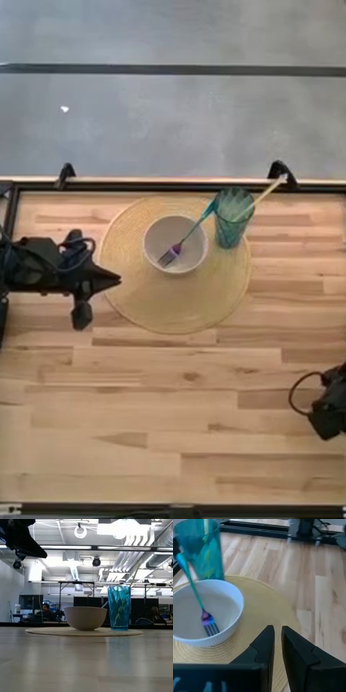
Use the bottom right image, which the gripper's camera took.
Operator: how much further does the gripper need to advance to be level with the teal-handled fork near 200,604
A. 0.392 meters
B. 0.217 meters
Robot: B. 0.217 meters
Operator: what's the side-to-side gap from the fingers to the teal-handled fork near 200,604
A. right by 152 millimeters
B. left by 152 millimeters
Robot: B. left by 152 millimeters
